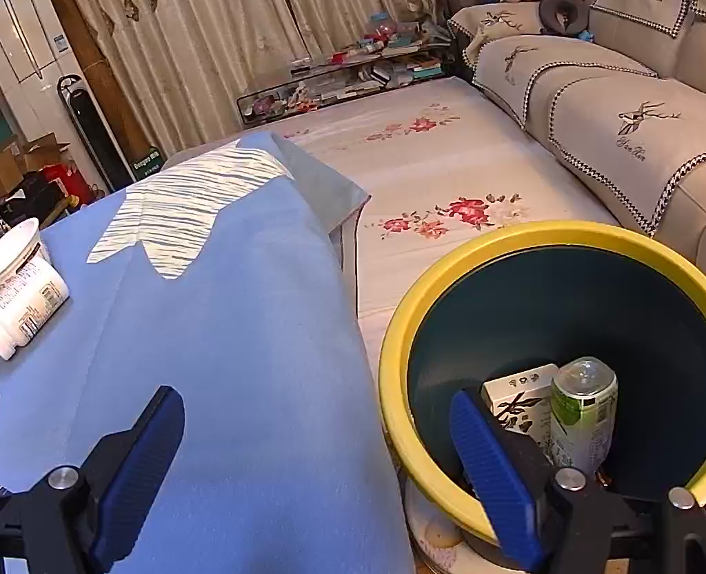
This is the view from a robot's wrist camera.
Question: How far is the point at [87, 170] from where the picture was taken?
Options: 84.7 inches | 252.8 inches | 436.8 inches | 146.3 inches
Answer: 84.7 inches

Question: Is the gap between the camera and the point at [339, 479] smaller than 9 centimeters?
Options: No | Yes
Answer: No

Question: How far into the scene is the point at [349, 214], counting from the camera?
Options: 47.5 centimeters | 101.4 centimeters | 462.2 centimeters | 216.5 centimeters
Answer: 47.5 centimeters

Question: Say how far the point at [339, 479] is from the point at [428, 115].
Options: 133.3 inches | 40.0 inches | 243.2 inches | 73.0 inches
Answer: 73.0 inches

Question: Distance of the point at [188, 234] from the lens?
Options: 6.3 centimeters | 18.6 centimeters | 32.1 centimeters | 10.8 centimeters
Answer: 32.1 centimeters

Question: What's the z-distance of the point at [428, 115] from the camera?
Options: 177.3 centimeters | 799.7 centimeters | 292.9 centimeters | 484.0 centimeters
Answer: 177.3 centimeters

